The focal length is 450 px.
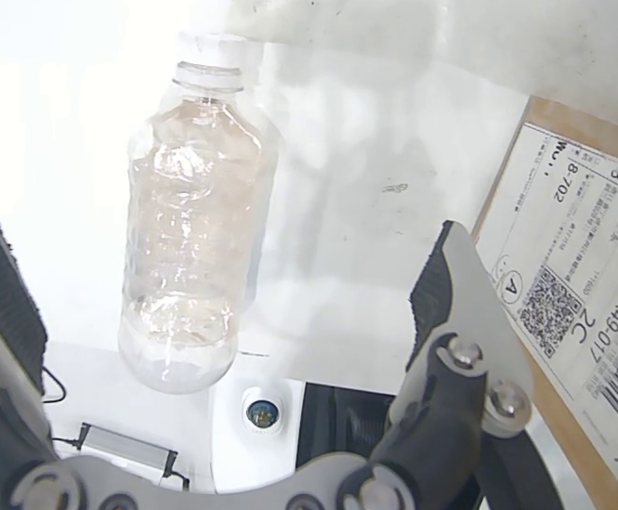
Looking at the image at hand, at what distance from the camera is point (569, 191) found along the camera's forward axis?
0.642ft

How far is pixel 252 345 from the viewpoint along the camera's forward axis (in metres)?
0.301

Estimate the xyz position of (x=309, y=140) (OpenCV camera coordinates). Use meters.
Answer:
(0.000, -0.059, 0.231)

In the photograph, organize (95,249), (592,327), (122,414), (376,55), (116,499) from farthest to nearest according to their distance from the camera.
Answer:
(122,414), (95,249), (376,55), (592,327), (116,499)

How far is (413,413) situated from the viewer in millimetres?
83

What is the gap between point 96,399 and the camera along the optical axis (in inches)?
45.97

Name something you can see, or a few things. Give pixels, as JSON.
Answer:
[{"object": "clear plastic bottle", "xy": [196, 230]}]

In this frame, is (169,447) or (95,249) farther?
(169,447)

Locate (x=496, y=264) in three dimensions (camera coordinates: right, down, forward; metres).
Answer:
(0.090, 0.004, 0.239)

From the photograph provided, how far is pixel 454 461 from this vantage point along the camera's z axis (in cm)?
7.5

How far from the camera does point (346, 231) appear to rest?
0.853 feet

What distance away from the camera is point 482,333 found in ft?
0.319

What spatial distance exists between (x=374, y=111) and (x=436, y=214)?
0.068m

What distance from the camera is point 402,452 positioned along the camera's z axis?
0.245ft

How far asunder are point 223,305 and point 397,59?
5.73 inches

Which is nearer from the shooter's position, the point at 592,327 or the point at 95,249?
the point at 592,327

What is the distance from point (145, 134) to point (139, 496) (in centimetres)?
15.9

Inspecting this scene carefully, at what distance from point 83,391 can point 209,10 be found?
3.991 feet
